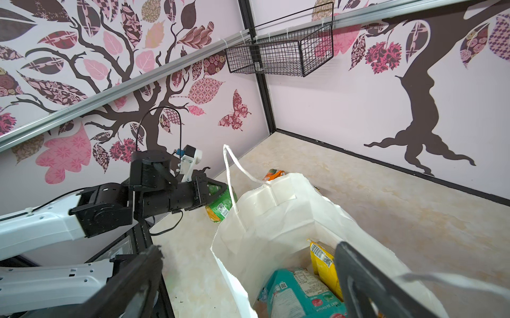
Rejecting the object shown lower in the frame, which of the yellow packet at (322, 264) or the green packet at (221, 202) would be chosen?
the green packet
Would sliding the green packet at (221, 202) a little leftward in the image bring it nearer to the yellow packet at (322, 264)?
no
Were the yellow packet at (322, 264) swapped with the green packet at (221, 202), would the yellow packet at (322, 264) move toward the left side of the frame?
yes
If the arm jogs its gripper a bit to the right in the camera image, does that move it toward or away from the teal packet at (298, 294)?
toward
